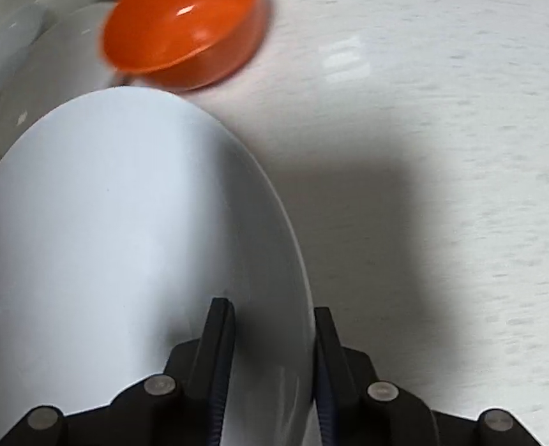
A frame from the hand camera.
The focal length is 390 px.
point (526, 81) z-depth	175mm.
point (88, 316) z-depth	161mm.
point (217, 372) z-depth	88mm.
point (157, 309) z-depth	147mm.
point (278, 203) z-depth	117mm.
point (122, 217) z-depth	157mm.
